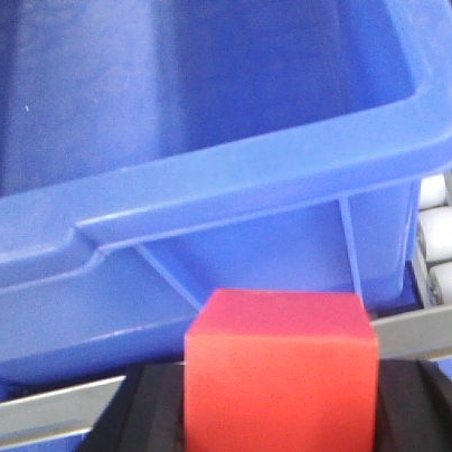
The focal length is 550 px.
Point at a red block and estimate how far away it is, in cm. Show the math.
Location: (282, 364)
Endpoints: (186, 400), (375, 406)
Span in pixels = sqrt((375 - 186)^2 + (406 - 400)^2) = 189 px
Real span ≈ 3.2 cm
Distance = focal length * real span / span in pixels = 550 * 3.2 / 189 = 9.3 cm
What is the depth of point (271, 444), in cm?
9.6
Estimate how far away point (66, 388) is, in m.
0.296
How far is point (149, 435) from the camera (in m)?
0.088
